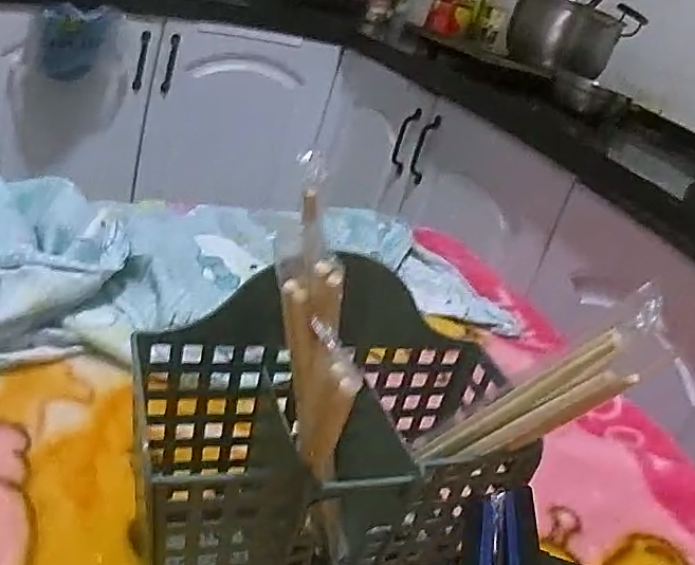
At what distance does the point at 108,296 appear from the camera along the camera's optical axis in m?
0.470

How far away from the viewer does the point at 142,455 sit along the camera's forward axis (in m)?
0.226

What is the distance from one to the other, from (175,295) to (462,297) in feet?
1.035

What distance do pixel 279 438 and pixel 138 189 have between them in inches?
49.96

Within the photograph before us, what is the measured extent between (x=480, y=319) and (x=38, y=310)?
1.325 feet

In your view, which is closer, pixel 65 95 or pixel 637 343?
pixel 637 343

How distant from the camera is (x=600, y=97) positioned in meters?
0.931

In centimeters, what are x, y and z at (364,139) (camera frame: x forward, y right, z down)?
(131.0, 2.8, -29.1)

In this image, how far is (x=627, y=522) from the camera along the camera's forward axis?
0.403 meters

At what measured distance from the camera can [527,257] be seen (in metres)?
0.845

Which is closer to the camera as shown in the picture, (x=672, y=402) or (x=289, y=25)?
(x=672, y=402)

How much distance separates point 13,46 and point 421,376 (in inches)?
48.23

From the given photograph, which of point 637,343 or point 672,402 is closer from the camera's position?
point 637,343

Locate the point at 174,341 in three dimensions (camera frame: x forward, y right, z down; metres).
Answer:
(0.275, -0.076, 0.023)

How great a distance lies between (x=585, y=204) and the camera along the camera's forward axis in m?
0.748

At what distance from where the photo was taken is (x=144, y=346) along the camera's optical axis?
26.9 cm

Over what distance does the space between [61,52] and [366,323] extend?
1130 millimetres

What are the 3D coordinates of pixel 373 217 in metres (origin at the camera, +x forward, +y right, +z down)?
(0.722, 0.028, -0.072)

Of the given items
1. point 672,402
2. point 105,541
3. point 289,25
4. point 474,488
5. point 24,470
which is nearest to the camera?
point 474,488

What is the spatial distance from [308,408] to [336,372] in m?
0.034

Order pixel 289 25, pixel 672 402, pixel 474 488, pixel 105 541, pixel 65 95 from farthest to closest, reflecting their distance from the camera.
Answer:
1. pixel 289 25
2. pixel 65 95
3. pixel 672 402
4. pixel 105 541
5. pixel 474 488

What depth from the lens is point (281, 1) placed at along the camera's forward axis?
1565mm

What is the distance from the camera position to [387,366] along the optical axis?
1.054 ft
